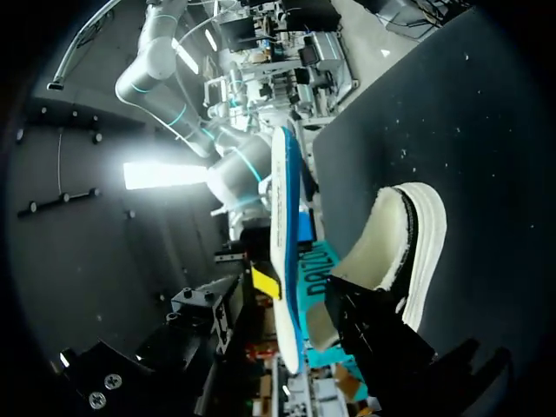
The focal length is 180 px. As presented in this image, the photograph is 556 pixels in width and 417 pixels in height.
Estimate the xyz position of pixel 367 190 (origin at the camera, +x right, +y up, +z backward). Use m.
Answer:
(0.147, 0.039, -0.292)

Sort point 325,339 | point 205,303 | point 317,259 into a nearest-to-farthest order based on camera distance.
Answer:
point 205,303, point 325,339, point 317,259

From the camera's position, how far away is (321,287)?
0.443 metres

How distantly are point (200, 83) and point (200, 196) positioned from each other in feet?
10.253

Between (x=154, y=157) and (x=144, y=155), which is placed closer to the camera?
(x=144, y=155)

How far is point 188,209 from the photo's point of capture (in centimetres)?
354.9

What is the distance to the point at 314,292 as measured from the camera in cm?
43.3

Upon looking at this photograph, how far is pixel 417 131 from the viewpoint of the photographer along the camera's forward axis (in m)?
0.135

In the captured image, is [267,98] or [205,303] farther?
[267,98]

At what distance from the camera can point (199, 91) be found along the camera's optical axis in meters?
3.717

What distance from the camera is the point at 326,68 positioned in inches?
55.49

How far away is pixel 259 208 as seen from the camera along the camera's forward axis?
0.363 meters

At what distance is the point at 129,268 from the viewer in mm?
1820

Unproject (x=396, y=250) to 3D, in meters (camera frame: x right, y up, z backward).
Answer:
(0.102, -0.034, -0.141)

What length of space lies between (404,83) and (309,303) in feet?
1.459

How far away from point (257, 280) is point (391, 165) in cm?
21.3

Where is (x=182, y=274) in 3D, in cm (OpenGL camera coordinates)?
(-198.0, -119.7, -308.2)

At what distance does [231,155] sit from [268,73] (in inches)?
77.01

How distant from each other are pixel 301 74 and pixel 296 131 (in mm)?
1291

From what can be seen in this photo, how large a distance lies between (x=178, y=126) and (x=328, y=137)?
0.483 meters

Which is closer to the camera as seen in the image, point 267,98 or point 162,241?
point 162,241

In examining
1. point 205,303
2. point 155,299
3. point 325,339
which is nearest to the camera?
point 205,303

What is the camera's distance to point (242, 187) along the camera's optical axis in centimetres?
37.6
